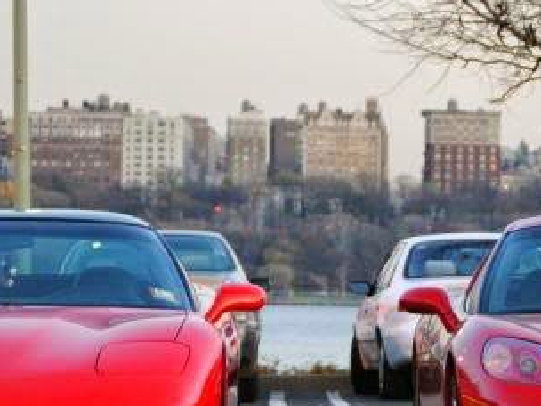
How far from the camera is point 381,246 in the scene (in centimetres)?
5730

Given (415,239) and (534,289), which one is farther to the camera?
(415,239)

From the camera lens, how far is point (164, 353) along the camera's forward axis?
8725 millimetres

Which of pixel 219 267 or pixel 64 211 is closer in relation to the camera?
pixel 64 211

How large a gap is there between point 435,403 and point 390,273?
11360 millimetres

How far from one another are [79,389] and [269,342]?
2350 centimetres

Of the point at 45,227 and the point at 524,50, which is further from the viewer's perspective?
the point at 524,50

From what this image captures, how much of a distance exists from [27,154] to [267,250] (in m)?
36.6

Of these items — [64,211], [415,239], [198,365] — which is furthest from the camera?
[415,239]

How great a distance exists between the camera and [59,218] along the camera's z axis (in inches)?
408

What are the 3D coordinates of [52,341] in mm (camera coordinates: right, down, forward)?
(-819, 519, 8735)

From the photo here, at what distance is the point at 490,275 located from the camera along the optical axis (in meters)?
9.90

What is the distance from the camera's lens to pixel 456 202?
215 feet

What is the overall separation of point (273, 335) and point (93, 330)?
26867 millimetres

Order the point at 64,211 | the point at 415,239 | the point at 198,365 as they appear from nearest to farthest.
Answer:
the point at 198,365 < the point at 64,211 < the point at 415,239

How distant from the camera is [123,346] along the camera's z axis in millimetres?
8747

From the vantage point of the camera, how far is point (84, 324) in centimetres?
903

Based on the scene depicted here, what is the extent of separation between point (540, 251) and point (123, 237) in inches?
72.2

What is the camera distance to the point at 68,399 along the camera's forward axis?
8.38 meters

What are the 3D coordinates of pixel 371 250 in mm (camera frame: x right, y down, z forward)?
(2420, 1135, 55686)

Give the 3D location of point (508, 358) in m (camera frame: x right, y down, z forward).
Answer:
(0.90, 0.59, 8.75)

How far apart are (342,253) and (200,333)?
155 ft

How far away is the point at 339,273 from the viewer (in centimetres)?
5018
